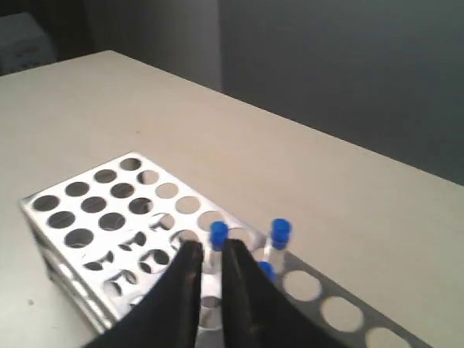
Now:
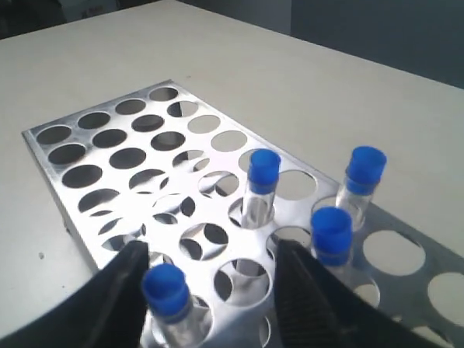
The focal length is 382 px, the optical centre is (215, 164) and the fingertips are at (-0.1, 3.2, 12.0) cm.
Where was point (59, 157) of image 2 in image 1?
[55, 222]
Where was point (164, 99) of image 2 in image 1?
[131, 168]
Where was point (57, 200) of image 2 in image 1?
[60, 258]
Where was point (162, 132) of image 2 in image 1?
[135, 198]
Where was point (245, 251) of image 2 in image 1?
[207, 290]
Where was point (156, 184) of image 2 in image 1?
[136, 241]
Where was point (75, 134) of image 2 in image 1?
[65, 202]
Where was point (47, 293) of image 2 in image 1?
[42, 333]
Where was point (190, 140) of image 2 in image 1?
[158, 205]
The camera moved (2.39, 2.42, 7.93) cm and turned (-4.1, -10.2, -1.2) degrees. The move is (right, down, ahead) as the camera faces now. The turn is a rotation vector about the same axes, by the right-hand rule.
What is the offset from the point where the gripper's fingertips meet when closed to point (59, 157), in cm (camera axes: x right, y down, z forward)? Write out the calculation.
In image 1: (55, 222)
Lens distortion: small
Corrected for the turn = (55, 222) rotated by (4.1, 10.2, 1.2) degrees = (130, 189)
Parallax in x = 130 - 59 = 71 px
Pixels from centre = 130 - 215 = -85 px
Depth = (focal length · move right - pixels from centre · move ahead) / parallax = (382 · 2.39 - (-85) · 7.93) / 71 = (912.98 - (-674.05)) / 71 = 1587.03 / 71 = 22.4 cm
Right of the camera = (x - centre x) · depth / focal length = (59 - 215) · 22.4 / 382 = -9.1 cm
Down from the camera = (y - centre y) · depth / focal length = (157 - 164) · 22.4 / 382 = -0.4 cm
From the fingertips = (right, down, depth) - fingertips = (-9.1, -0.4, 22.4) - (-0.1, 3.2, 12.0) = (-9.0, -3.6, 10.4) cm
Between the fingers? no
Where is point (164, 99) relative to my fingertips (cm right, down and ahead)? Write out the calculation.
In image 1: (131, 168)
Lens distortion: small
Corrected for the turn = (131, 168) rotated by (4.1, 10.2, 1.2) degrees = (200, 140)
Parallax in y = 140 - 99 = 41 px
Pixels from centre = 140 - 164 = -24 px
Depth = (focal length · move down - pixels from centre · move ahead) / parallax = (382 · 2.42 - (-24) · 7.93) / 41 = (924.44 - (-190.32)) / 41 = 1114.76 / 41 = 27.2 cm
Right of the camera = (x - centre x) · depth / focal length = (164 - 215) · 27.2 / 382 = -3.6 cm
Down from the camera = (y - centre y) · depth / focal length = (99 - 164) · 27.2 / 382 = -4.6 cm
From the fingertips = (right, down, depth) - fingertips = (-3.6, -4.6, 27.2) - (-0.1, 3.2, 12.0) = (-3.5, -7.8, 15.2) cm
Between the fingers? no
